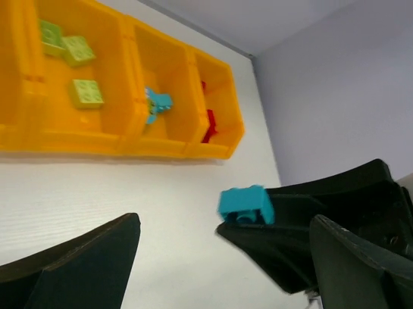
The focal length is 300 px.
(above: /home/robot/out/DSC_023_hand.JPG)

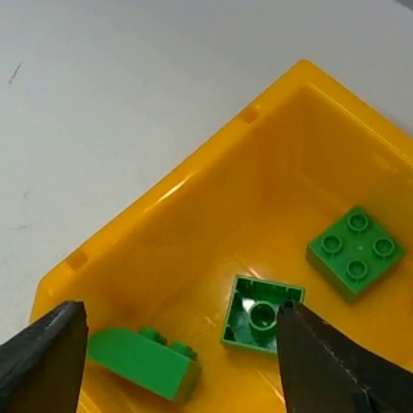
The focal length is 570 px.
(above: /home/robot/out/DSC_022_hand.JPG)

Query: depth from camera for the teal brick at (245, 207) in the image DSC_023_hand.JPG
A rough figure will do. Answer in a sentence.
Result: It's 0.20 meters away.
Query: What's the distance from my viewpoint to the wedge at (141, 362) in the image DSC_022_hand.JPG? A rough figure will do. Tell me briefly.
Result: Depth: 0.24 meters.
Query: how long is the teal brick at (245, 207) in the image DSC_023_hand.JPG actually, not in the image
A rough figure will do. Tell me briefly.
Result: Looks like 0.04 meters.
